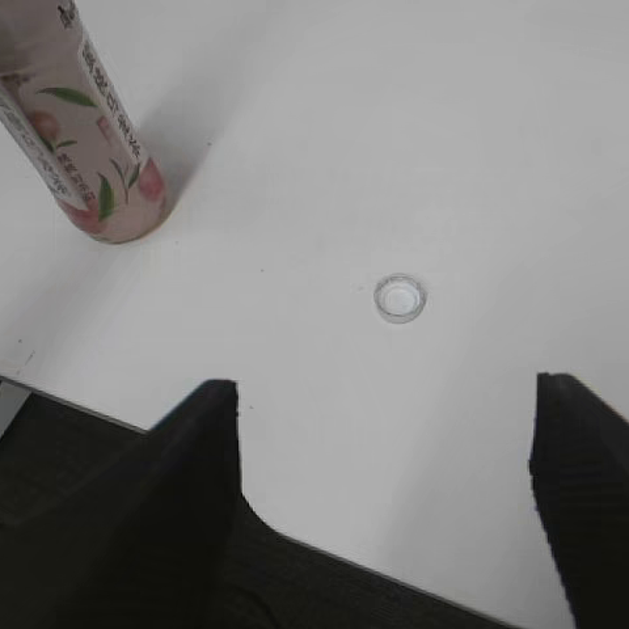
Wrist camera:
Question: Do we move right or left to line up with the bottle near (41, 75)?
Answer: left

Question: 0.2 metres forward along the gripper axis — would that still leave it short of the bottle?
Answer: yep

